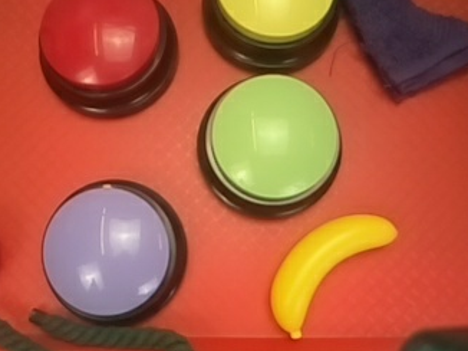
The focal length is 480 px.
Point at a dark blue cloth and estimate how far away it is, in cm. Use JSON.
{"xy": [405, 23], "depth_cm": 29.1}
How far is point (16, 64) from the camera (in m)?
0.303
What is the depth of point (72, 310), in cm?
26.6
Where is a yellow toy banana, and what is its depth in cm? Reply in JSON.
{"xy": [326, 262], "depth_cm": 27.1}
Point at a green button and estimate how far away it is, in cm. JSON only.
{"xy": [273, 141], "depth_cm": 26.8}
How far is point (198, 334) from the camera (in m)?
0.292
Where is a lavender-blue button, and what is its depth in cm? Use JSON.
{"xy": [111, 248], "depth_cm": 26.1}
